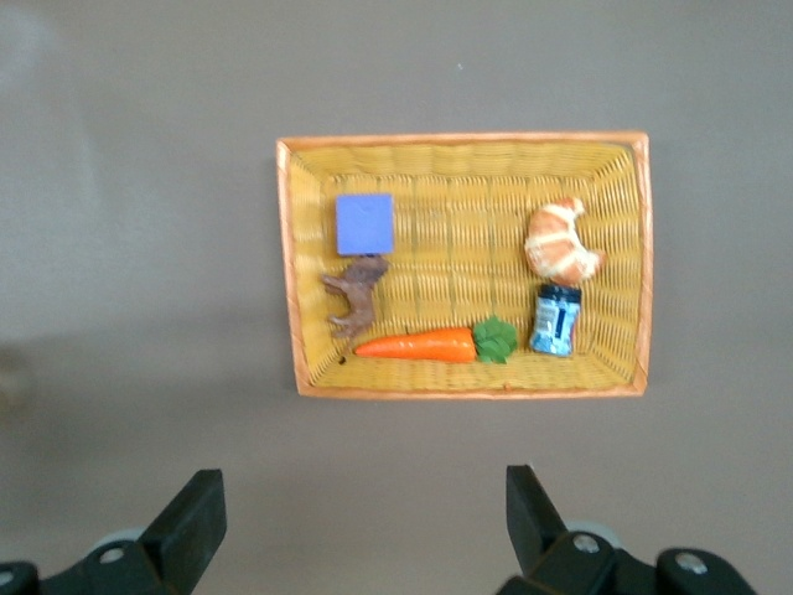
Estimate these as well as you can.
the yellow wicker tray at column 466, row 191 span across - 39.7 cm.
